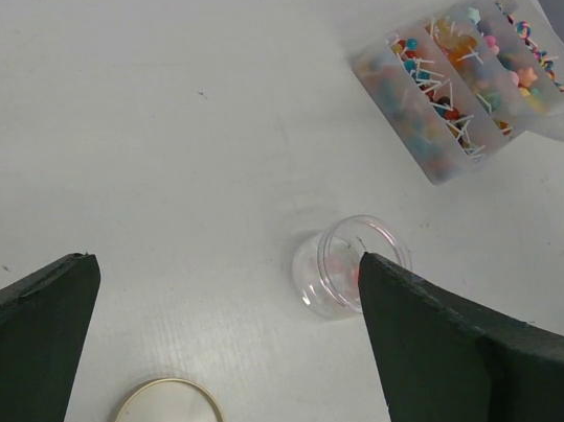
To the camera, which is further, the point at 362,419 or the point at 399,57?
the point at 399,57

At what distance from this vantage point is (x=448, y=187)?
0.55 metres

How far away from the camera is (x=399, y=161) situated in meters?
0.53

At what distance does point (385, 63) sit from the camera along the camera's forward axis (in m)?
0.51

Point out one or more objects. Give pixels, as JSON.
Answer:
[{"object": "small clear jar", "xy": [314, 272]}]

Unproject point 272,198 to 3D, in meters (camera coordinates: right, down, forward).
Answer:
(-0.010, -0.012, 0.440)

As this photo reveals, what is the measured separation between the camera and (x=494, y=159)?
0.60m

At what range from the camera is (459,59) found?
23.06 inches

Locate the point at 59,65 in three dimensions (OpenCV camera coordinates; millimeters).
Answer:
(-201, -132, 388)

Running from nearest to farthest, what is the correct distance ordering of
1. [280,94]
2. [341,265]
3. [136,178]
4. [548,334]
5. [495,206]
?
[548,334], [136,178], [341,265], [280,94], [495,206]

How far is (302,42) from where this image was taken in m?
0.52

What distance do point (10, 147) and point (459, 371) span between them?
37.3 centimetres

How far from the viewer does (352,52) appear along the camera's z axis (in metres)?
0.55

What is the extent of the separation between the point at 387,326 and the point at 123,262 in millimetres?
282

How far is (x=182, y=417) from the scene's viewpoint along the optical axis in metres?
0.34

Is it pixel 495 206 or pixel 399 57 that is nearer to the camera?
pixel 399 57

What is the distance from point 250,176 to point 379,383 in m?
0.23

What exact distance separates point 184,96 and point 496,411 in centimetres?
40.5
